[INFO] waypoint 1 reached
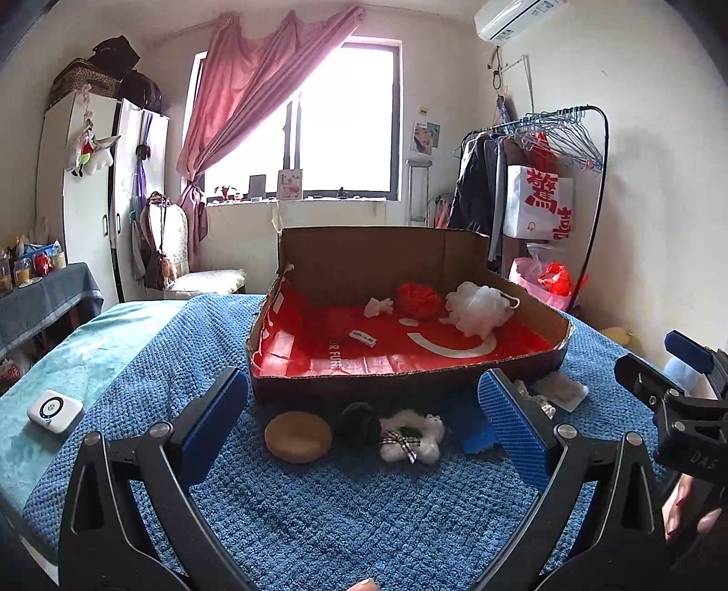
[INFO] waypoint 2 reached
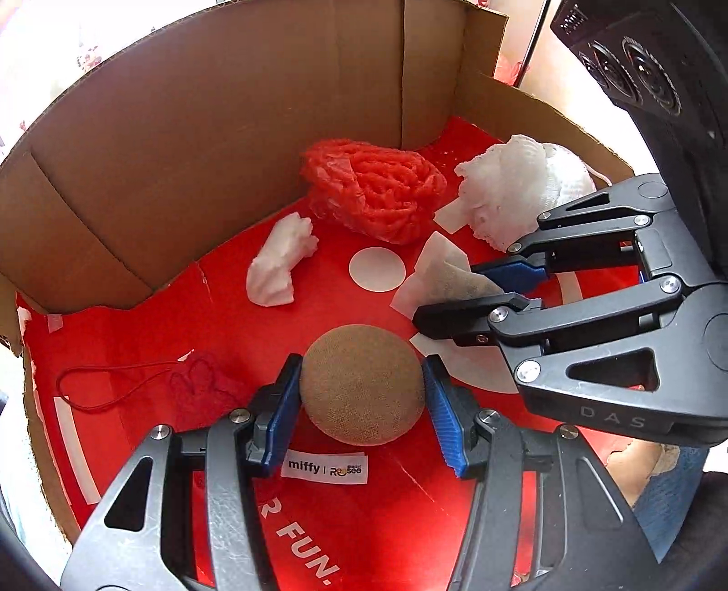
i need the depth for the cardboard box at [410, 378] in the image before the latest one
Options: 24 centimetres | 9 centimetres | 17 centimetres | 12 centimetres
24 centimetres
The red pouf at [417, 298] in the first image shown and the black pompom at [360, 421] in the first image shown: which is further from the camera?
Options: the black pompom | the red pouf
the red pouf
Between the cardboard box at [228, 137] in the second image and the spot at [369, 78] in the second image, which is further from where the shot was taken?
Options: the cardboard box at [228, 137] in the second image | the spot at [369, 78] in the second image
the spot at [369, 78] in the second image
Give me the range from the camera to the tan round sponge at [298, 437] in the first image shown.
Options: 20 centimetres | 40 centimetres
20 centimetres
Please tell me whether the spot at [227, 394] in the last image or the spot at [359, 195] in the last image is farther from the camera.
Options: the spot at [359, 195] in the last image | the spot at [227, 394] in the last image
the spot at [359, 195] in the last image
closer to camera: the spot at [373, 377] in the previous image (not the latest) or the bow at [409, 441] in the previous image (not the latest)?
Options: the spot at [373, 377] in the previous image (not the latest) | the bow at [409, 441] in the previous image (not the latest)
the bow at [409, 441] in the previous image (not the latest)
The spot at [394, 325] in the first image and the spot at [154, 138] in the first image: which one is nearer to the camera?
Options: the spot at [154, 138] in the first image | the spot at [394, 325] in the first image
the spot at [394, 325] in the first image
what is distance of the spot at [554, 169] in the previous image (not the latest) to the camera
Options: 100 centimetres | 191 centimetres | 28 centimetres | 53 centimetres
100 centimetres
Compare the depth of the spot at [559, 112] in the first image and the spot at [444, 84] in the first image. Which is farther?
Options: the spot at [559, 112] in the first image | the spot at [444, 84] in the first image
the spot at [444, 84] in the first image
